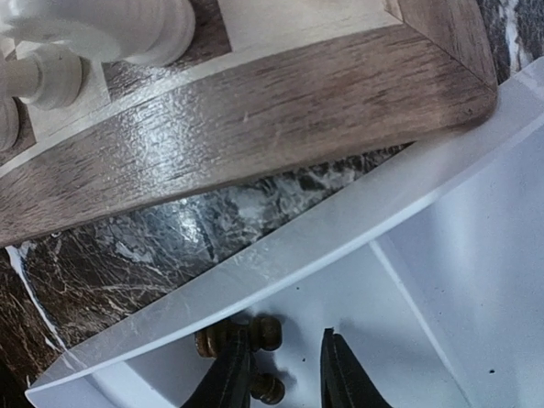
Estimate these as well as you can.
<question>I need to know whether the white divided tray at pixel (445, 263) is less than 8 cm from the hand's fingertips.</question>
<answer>Yes.</answer>
